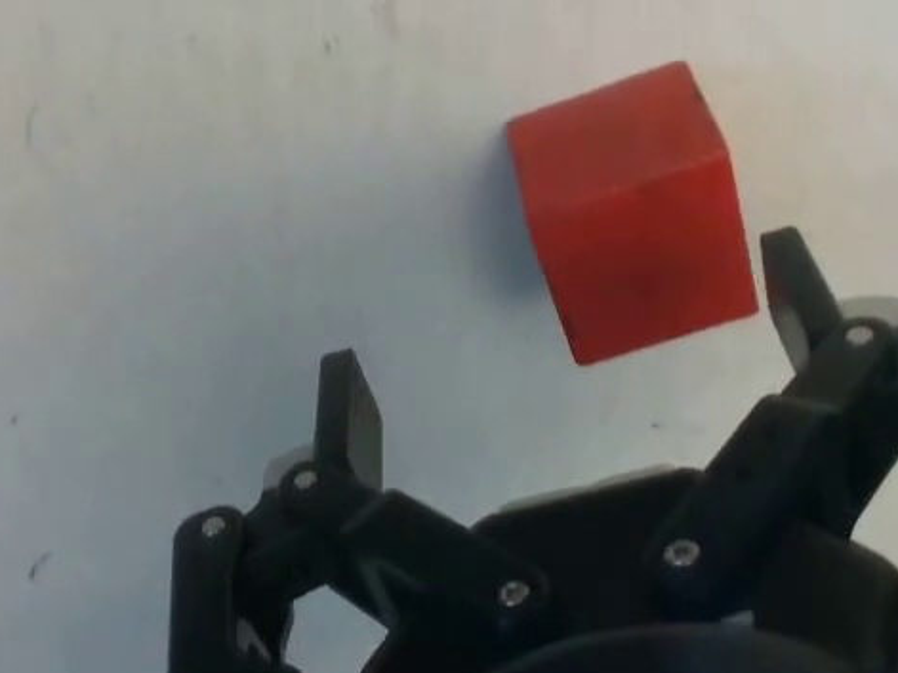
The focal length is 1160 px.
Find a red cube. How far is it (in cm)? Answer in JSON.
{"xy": [626, 172], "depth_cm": 27.5}
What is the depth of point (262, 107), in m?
0.305
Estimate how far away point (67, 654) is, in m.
0.455
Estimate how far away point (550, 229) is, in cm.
27.8
